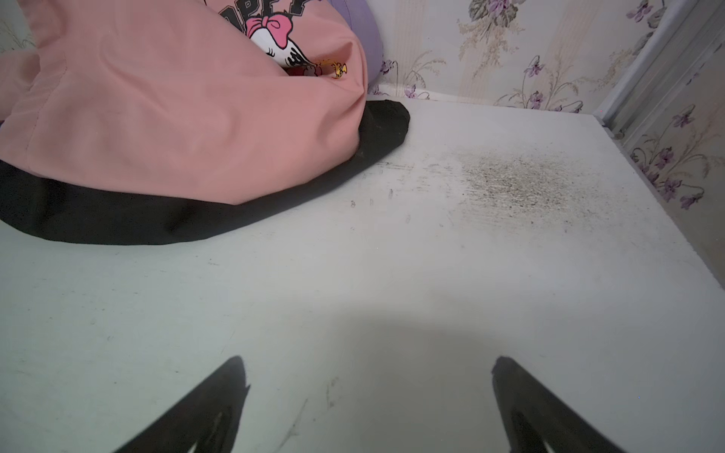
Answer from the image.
| the plain black cloth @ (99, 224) left/right of gripper | left |
| TCP approach offset of the plain black cloth | 13 cm |
